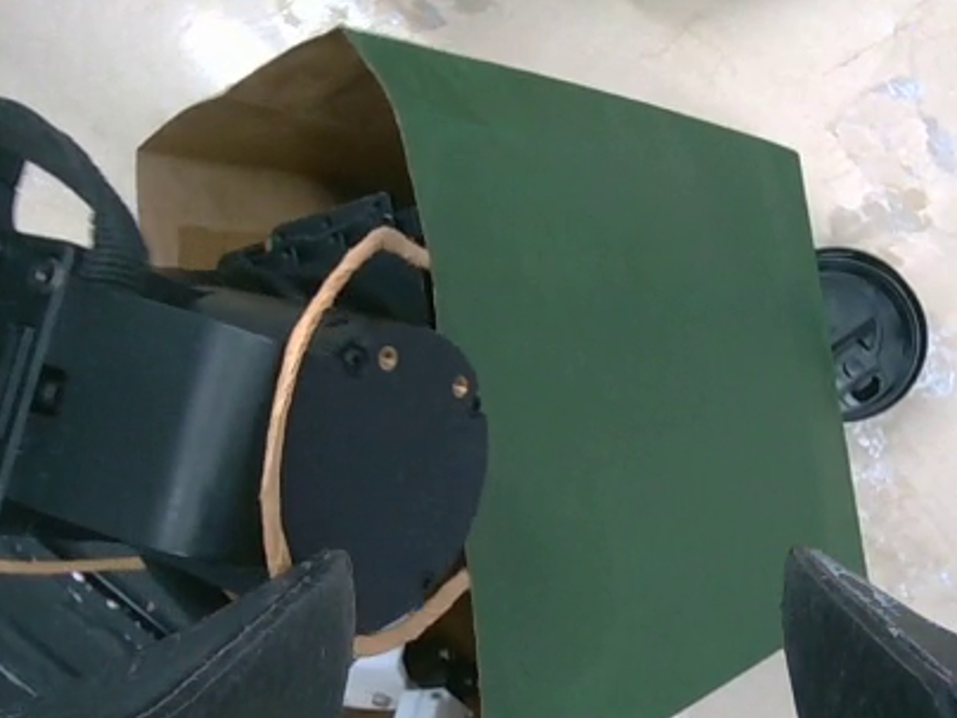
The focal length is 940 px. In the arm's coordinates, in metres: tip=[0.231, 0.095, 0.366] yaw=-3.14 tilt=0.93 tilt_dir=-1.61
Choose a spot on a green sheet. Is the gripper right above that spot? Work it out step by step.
Green sheet: pixel (628, 285)
Where the gripper would land: (548, 540)
Error right in the picture ~ 0.026 m
Error up in the picture ~ 0.079 m
Picture right, in the arm's axes = (cos(yaw), sin(yaw)) = (cos(-3.14), sin(-3.14)) = (-1.000, -0.002)
Picture up, in the arm's axes = (-sin(yaw), cos(yaw)) = (0.002, -1.000)
Move = error right * picture right + error up * picture up = 0.026 * (-1.000, -0.002) + 0.079 * (0.002, -1.000) = (-0.026, -0.079) m
Target = tip + move = (0.231, 0.095) + (-0.026, -0.079) = (0.205, 0.016) m
Distance to move = sqrt((-0.026)**2 + (-0.079)**2) = 0.083 m
Lined up (within 0.02 m)? 0.083 >= 0.02, so no
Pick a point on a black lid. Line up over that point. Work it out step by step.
Black lid: pixel (875, 316)
Where the gripper would land: (548, 540)
Error right in the picture ~ 0.178 m
Error up in the picture ~ 0.109 m
Picture right, in the arm's axes = (cos(yaw), sin(yaw)) = (cos(-3.14), sin(-3.14)) = (-1.000, -0.002)
Picture up, in the arm's axes = (-sin(yaw), cos(yaw)) = (0.002, -1.000)
Move = error right * picture right + error up * picture up = 0.178 * (-1.000, -0.002) + 0.109 * (0.002, -1.000) = (-0.178, -0.109) m
Target = tip + move = (0.231, 0.095) + (-0.178, -0.109) = (0.053, -0.014) m
Distance to move = sqrt((-0.178)**2 + (-0.109)**2) = 0.209 m
Lined up before the move (within 0.02 m)? 0.209 >= 0.02, so no
